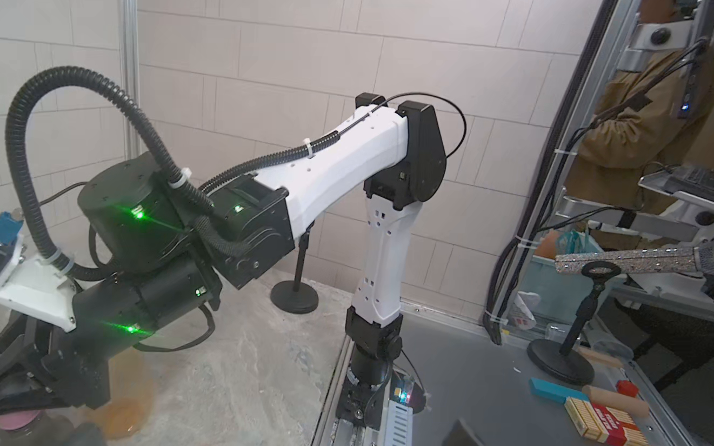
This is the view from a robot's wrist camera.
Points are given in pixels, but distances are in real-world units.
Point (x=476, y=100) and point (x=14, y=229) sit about 775 millimetres from each other.
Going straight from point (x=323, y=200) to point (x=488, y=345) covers 642 millimetres.
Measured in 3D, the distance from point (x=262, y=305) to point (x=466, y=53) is 628 millimetres.
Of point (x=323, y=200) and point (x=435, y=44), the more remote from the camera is point (x=435, y=44).
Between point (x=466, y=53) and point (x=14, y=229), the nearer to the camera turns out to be point (x=14, y=229).
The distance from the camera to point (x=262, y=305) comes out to 769 millimetres.
